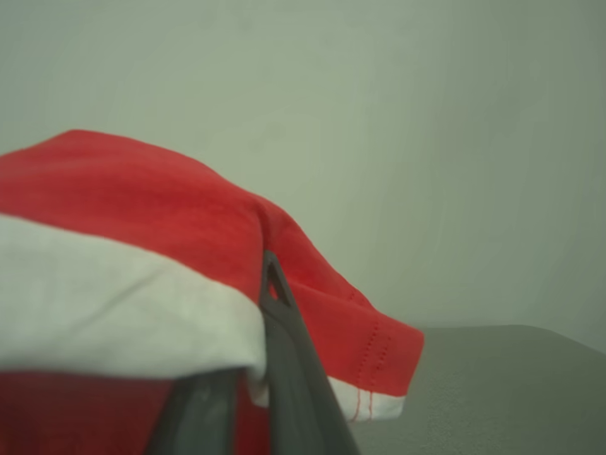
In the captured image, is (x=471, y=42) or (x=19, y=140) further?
(x=471, y=42)

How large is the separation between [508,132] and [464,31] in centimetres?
21.5

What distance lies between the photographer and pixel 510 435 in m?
0.414

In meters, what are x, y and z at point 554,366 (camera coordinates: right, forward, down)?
(0.492, 0.631, 0.272)

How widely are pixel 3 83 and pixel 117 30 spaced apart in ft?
0.605

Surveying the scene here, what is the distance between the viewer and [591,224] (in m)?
0.785

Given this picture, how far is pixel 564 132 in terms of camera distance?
2.323 ft

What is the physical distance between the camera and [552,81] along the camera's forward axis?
0.679 metres

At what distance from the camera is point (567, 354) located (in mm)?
699

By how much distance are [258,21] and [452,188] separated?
48.5cm

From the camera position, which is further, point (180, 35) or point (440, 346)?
point (440, 346)

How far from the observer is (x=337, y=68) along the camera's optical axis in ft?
1.852

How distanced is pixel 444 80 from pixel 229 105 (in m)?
0.402

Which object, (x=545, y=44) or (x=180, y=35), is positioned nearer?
(x=180, y=35)

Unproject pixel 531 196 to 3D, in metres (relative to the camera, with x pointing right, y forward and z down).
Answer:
(0.492, 0.730, -0.066)

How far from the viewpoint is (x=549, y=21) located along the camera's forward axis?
0.648m

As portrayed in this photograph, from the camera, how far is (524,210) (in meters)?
0.736

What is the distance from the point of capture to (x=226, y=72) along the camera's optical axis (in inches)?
20.13

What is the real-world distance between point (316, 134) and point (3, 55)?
49.3 centimetres

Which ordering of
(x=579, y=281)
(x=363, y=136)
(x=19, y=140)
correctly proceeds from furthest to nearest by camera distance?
1. (x=579, y=281)
2. (x=363, y=136)
3. (x=19, y=140)

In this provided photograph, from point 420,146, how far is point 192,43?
44.8 centimetres

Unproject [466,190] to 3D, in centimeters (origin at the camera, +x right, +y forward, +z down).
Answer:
(33.8, 69.4, -7.6)

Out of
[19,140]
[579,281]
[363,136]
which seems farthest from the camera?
[579,281]
